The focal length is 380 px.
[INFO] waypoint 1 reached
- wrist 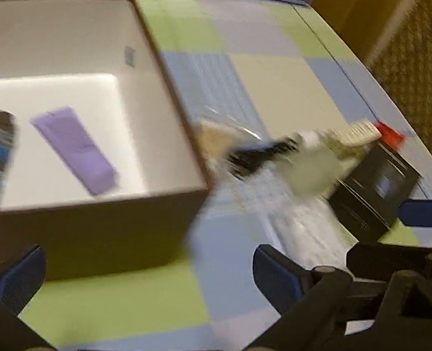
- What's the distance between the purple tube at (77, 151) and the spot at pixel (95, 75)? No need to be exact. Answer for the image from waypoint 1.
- The 3D distance between the purple tube at (77, 151) and the spot at pixel (95, 75) comes to 0.14m.
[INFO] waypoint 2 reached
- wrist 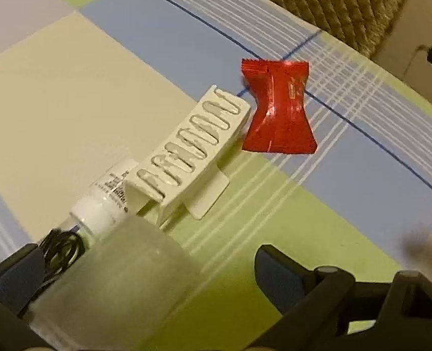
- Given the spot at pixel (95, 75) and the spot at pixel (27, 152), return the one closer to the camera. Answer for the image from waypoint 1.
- Weighing the spot at pixel (95, 75) against the spot at pixel (27, 152) for camera distance, the nearer is the spot at pixel (27, 152).
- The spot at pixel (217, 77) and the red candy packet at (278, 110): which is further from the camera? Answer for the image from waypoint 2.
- From the camera's viewpoint, the farther of the spot at pixel (217, 77) and the red candy packet at (278, 110) is the spot at pixel (217, 77).
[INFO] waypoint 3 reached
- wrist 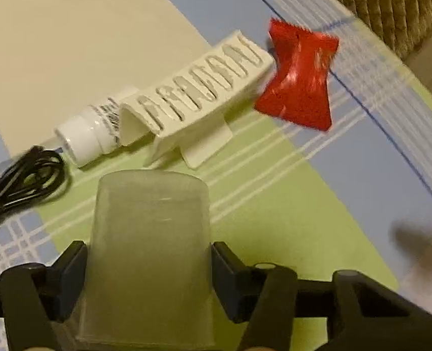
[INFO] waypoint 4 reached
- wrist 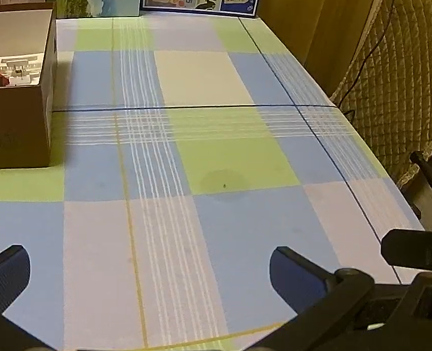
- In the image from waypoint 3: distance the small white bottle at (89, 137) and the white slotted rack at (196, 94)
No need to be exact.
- As the crow flies, the small white bottle at (89, 137) to the white slotted rack at (196, 94) is 0.06m.
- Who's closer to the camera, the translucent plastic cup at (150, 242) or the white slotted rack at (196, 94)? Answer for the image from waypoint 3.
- Between the translucent plastic cup at (150, 242) and the white slotted rack at (196, 94), the one that comes first in depth is the translucent plastic cup.
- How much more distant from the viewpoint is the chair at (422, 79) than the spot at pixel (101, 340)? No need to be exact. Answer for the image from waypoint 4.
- Along the depth axis, the chair at (422, 79) lies beyond the spot at pixel (101, 340) by 0.59m.
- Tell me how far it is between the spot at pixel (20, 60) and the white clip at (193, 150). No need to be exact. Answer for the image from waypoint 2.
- The spot at pixel (20, 60) and the white clip at (193, 150) are 0.18m apart.
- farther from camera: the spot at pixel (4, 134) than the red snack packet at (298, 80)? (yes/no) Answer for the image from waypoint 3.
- no
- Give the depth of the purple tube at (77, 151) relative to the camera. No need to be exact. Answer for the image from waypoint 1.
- The camera depth at the purple tube at (77, 151) is 0.32m.
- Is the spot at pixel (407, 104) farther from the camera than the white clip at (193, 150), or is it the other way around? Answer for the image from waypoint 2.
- Comparing the white clip at (193, 150) and the spot at pixel (407, 104), the more distant object is the spot at pixel (407, 104).
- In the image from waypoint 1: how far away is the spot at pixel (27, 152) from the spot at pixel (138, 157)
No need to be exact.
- A straight line from the spot at pixel (138, 157) to the spot at pixel (27, 152) would be 0.11m long.
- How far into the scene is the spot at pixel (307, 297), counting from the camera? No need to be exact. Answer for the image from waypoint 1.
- The spot at pixel (307, 297) has a depth from the camera of 0.09m.
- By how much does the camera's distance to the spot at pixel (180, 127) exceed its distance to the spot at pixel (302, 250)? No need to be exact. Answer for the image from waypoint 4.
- The spot at pixel (180, 127) is more remote from the camera than the spot at pixel (302, 250) by 0.11m.
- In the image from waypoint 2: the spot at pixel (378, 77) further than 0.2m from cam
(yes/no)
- yes
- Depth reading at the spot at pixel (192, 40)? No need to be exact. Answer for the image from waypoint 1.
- The camera is separated from the spot at pixel (192, 40) by 0.53m.
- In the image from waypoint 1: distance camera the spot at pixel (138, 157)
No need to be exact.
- The z-distance from the camera to the spot at pixel (138, 157) is 0.36m.
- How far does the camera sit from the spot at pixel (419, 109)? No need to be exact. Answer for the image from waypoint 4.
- The camera sees the spot at pixel (419, 109) at a depth of 0.90m.
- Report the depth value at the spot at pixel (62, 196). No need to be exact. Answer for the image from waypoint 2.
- The z-distance from the camera to the spot at pixel (62, 196) is 0.22m.
